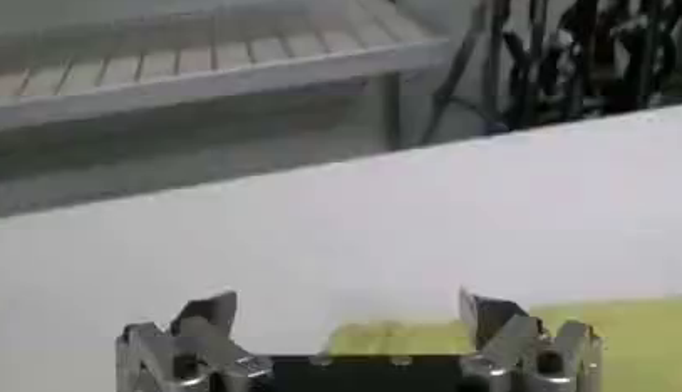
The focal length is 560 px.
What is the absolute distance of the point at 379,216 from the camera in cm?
34.7

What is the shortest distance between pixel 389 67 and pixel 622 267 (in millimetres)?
589

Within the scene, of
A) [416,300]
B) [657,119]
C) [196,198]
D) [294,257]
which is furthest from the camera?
[657,119]

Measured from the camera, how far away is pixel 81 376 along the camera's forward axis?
9.89 inches

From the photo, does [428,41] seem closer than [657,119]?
No

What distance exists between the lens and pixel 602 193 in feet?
1.167

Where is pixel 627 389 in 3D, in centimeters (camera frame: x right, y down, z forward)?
(11.6, 7.8, 23.2)

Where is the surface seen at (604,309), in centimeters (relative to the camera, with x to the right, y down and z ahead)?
(12.5, 5.4, 27.1)

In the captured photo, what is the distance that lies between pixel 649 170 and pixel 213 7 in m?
0.923

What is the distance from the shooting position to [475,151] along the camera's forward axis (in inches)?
16.32

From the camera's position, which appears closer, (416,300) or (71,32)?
(416,300)

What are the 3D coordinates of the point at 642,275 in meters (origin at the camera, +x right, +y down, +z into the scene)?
(0.153, 0.040, 0.289)

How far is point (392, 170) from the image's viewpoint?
1.302 feet

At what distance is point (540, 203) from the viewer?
1.150ft

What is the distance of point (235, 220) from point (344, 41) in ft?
2.007

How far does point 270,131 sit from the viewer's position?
3.999ft

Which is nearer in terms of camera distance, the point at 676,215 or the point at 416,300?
the point at 416,300

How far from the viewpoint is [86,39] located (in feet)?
3.217

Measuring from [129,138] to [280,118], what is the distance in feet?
1.061

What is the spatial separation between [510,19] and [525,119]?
0.213 m

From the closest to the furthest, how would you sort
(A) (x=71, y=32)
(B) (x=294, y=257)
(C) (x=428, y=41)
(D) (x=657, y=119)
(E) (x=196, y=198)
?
(B) (x=294, y=257)
(E) (x=196, y=198)
(D) (x=657, y=119)
(C) (x=428, y=41)
(A) (x=71, y=32)

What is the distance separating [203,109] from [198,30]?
21.0cm

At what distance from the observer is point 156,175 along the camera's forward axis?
119.6cm
